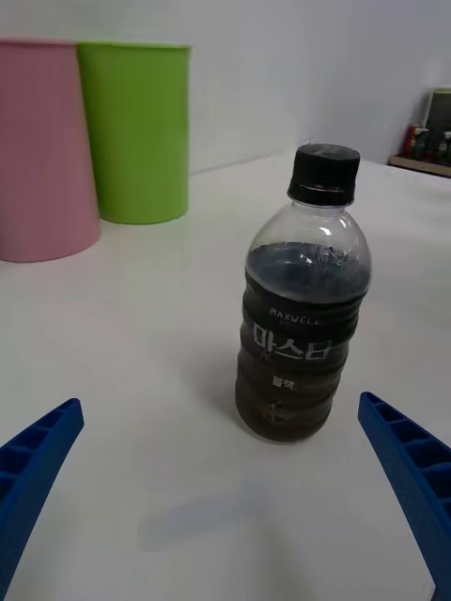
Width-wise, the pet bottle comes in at 0.062 m.
